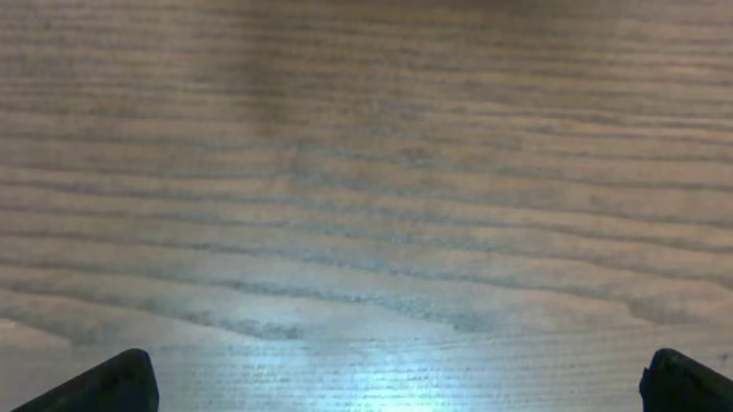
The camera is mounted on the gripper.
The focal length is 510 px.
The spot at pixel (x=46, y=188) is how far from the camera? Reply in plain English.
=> I'd say 21 cm.
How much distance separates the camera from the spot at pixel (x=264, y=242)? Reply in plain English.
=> Roughly 21 cm.
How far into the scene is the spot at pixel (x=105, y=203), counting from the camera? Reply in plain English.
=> It's about 21 cm away.
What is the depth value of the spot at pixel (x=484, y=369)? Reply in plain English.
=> About 22 cm.
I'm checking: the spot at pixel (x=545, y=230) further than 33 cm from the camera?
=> no
